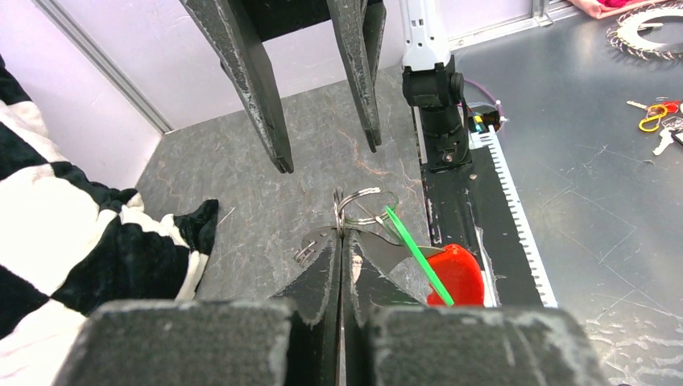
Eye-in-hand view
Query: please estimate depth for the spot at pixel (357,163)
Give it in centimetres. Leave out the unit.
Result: 65.5
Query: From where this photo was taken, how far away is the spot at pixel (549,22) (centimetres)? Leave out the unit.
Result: 72.8
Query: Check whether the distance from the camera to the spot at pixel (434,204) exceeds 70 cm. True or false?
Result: False.
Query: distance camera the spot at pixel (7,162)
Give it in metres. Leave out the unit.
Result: 0.466
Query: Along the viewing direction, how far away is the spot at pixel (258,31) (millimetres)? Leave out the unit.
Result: 155
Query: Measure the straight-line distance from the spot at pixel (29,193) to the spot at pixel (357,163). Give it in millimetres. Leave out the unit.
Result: 489
